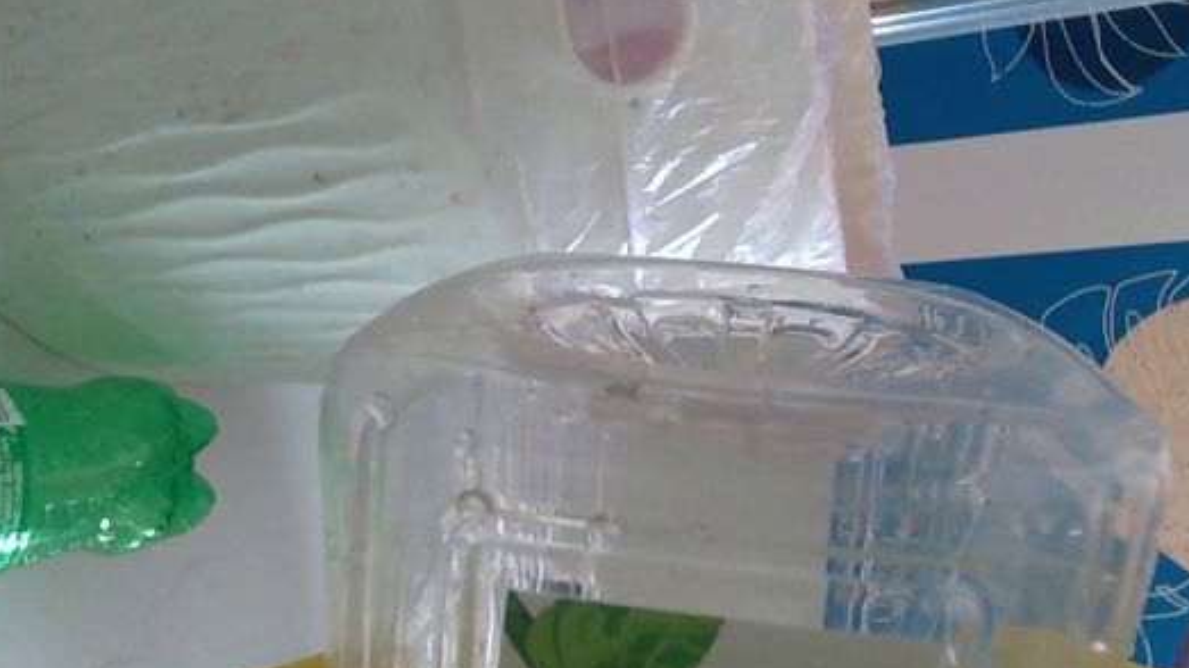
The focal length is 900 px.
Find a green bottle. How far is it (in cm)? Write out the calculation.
Location: (85, 466)
Edges: (73, 390), (77, 549)
Apparent size = √((77 − 73)² + (549 − 390)²) = 159 px
Actual size ≈ 5.1 cm
Distance = focal length × actual size / apparent size = 900 × 5.1 / 159 = 28.9 cm
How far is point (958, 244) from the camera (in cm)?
78.3
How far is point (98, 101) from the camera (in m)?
0.248
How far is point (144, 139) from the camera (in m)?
0.246
